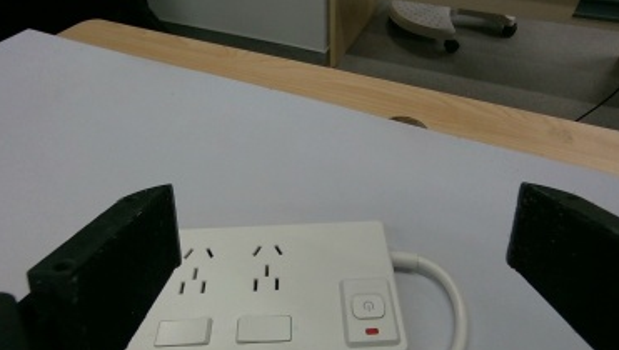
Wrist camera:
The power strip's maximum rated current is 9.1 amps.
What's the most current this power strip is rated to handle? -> It is rated for a maximum of 9.1 amps.
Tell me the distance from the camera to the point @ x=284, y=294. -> Roughly 21.0 cm.
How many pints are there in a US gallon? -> 8 pints
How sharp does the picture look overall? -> A bit soft and grainy
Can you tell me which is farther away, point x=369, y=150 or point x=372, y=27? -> It would be point x=372, y=27.
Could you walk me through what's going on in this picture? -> A white power strip with a cable lies on a pale tabletop, framed by two dark gripper jaws on either side. Behind it there is a light wood edge, and beyond that a grey floor with part of a wheeled base visible.
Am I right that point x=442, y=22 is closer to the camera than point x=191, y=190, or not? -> No.
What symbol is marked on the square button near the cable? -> It has a power symbol, a broken circle with a short line at the top.
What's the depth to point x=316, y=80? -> That's 44.3 cm.
